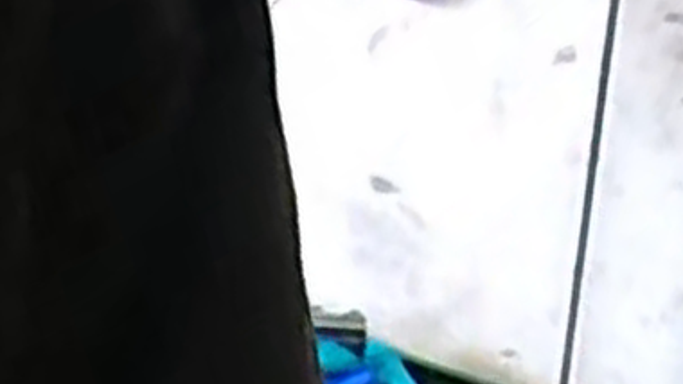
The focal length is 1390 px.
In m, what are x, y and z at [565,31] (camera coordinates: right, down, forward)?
(0.224, -0.161, 1.387)

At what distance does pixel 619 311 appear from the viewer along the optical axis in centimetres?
137.2

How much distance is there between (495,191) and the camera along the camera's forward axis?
4.733ft

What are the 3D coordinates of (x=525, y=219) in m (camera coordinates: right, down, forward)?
(0.190, 0.029, 1.426)

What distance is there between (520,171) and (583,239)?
3.75 inches

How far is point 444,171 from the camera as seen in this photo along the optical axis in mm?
1472

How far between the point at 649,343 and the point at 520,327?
6.00 inches

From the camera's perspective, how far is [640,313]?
4.392ft

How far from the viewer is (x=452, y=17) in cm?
145.0

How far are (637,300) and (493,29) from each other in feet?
1.037

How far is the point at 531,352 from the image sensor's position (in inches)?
56.54

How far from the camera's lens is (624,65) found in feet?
4.420

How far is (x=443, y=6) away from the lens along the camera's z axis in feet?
4.779

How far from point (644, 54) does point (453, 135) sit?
0.217 meters

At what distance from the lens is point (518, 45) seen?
142.1 cm

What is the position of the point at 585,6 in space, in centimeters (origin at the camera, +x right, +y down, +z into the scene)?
(24.6, -18.7, 139.7)

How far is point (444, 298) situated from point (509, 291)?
0.075 meters
